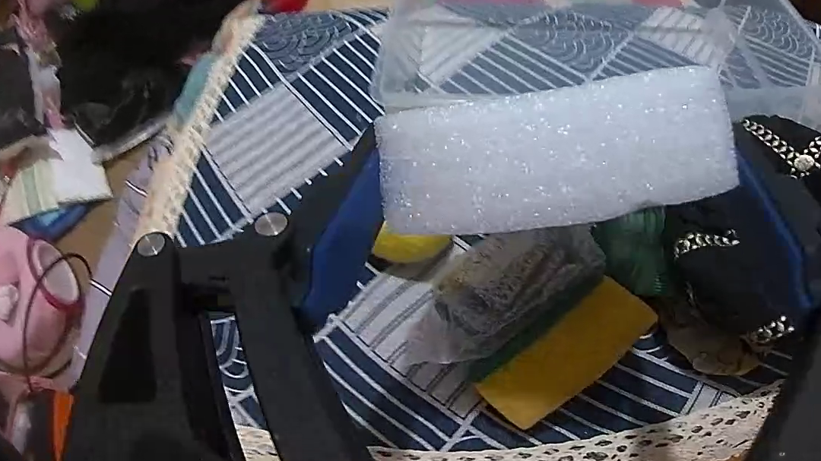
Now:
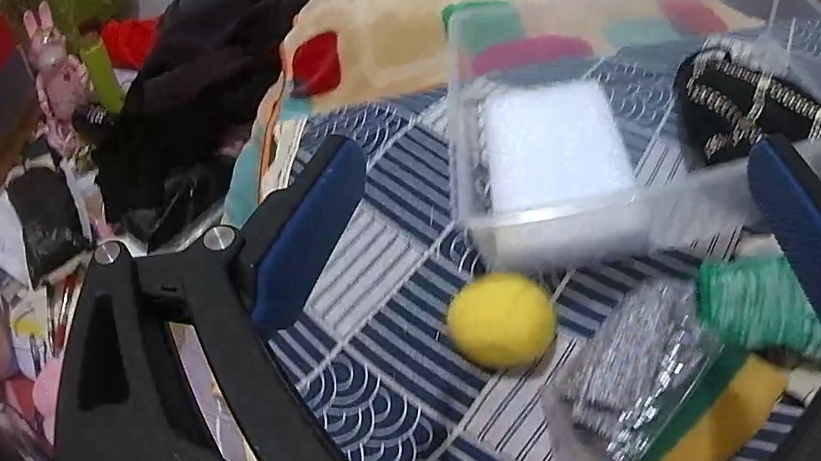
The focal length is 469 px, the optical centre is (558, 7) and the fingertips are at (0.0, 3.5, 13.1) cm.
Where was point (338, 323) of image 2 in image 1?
[249, 199]
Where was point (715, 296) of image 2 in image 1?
[611, 229]
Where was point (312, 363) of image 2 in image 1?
[215, 232]
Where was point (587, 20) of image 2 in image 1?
out of view
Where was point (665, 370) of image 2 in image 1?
[543, 287]
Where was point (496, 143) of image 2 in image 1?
[434, 61]
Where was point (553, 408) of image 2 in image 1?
[430, 311]
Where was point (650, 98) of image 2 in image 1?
[592, 45]
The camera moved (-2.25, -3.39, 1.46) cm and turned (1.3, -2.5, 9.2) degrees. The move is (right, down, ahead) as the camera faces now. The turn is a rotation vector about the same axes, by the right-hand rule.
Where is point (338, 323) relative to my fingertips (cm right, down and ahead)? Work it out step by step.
In image 1: (249, 199)
Lens distortion: too large to triangulate
Depth ≈ 18.3 cm
Right of the camera ≈ -11.5 cm
Down from the camera ≈ 16.5 cm
Offset = (right, down, depth) - fingertips = (-11.5, 16.5, 18.3) - (0.0, 3.5, 13.1) = (-11.5, 13.0, 5.2) cm
Would the fingertips close on that exact spot? no
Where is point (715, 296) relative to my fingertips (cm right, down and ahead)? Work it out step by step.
In image 1: (611, 229)
Lens distortion: too large to triangulate
Depth ≈ 17.3 cm
Right of the camera ≈ 7.1 cm
Down from the camera ≈ 13.0 cm
Offset = (right, down, depth) - fingertips = (7.1, 13.0, 17.3) - (0.0, 3.5, 13.1) = (7.1, 9.5, 4.2) cm
Would the fingertips close on that exact spot? no
